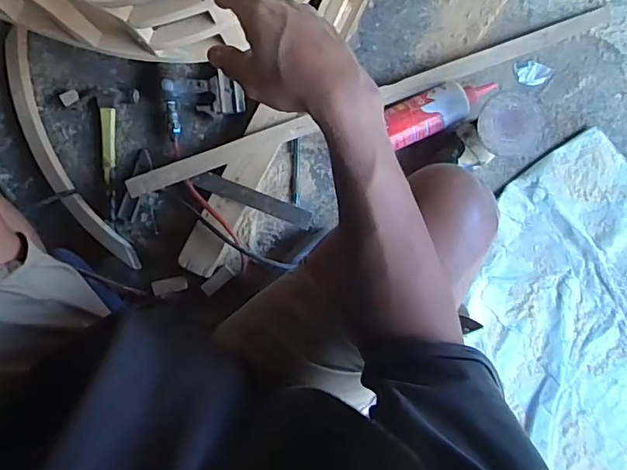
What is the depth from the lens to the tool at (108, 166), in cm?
81.6
